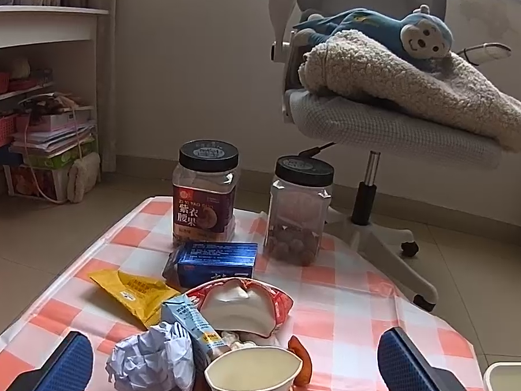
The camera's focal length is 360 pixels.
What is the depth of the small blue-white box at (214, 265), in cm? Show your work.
Real size ≈ 11.1 cm
Edges: (174, 265), (254, 265)
Size in pixels = 254 - 174 = 80 px
Distance from the camera = focal length × real size / size in pixels = 360 × 11.1 / 80 = 50.0 cm
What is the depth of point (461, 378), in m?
0.373
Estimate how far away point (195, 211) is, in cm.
55.3
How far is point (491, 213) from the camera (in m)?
1.294
